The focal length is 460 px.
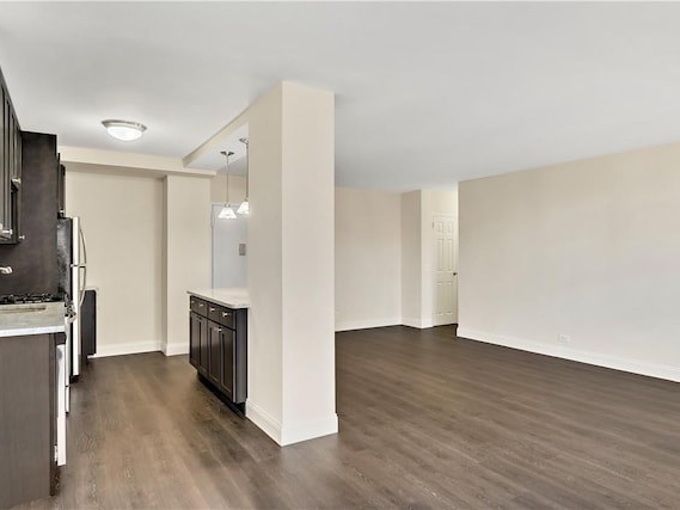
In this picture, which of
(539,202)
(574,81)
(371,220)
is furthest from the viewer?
(371,220)

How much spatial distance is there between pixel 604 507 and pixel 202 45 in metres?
3.15

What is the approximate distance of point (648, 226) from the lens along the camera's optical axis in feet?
15.2

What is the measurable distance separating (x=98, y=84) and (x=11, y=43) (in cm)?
60

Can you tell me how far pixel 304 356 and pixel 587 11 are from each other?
2.49 m

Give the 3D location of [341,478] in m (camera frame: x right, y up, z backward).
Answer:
(0.01, -1.25, -2.55)

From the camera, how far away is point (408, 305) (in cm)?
807

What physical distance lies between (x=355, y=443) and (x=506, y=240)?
13.4ft

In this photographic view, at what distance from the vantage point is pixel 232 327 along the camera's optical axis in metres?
3.58

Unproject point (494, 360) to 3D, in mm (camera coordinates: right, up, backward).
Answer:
(1838, -1252, -5383)

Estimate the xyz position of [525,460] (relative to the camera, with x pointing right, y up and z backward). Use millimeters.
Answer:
(1128, -1250, -2743)

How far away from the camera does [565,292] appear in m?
5.40

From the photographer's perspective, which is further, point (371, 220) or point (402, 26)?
point (371, 220)

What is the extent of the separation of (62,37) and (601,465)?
12.6ft

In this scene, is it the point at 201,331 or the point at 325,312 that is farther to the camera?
the point at 201,331

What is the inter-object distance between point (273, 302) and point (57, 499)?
1.54 meters

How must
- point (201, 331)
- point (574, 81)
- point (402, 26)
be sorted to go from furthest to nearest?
1. point (201, 331)
2. point (574, 81)
3. point (402, 26)

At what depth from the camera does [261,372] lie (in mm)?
3324

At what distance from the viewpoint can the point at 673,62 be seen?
262 centimetres

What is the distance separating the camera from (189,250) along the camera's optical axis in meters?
5.86

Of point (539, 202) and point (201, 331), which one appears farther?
point (539, 202)

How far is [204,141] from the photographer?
4.60m

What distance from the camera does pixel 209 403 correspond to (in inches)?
153
